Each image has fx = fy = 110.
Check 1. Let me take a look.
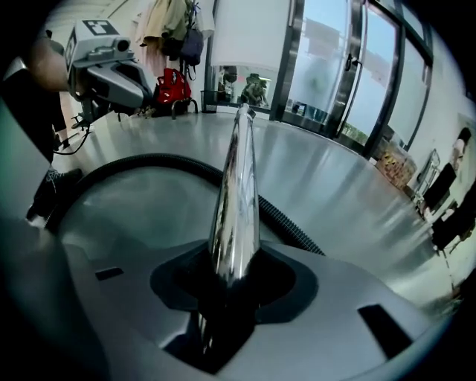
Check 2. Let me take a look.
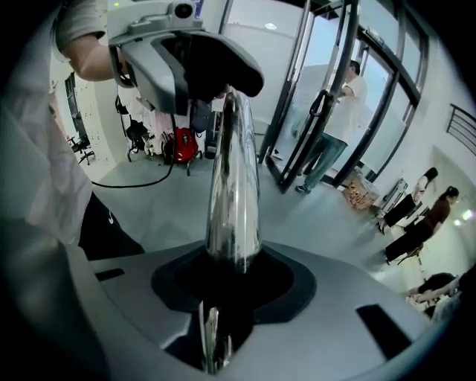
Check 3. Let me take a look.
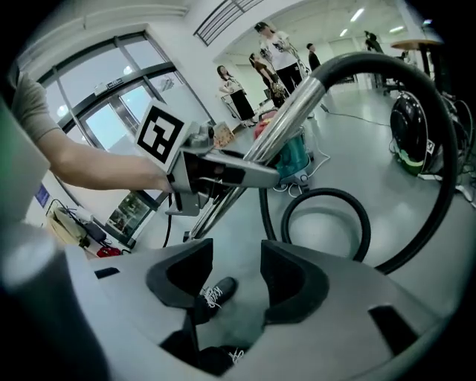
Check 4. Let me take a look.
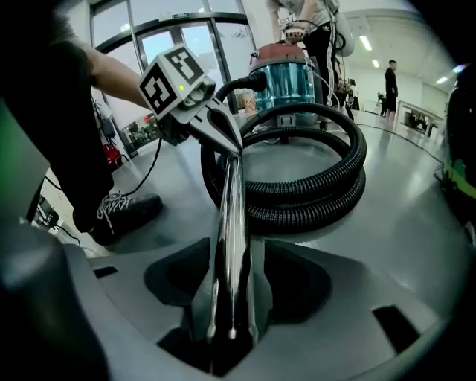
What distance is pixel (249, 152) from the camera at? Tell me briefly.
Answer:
Approximately 17.3in.
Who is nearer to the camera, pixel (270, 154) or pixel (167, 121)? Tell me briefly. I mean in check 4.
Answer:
Closer: pixel (167, 121)
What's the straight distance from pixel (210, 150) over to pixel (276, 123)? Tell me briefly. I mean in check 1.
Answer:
Straight line: 46.2in.
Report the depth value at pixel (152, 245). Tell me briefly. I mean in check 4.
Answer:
Depth: 7.9in.
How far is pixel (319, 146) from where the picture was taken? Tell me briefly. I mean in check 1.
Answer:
It's 32.1in away.
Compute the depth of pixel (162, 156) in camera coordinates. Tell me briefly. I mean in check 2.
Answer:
The depth is 59.8in.
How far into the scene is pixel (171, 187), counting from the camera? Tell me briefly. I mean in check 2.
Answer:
Depth: 46.4in.
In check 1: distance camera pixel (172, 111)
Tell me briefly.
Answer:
Estimated at 33.4in.
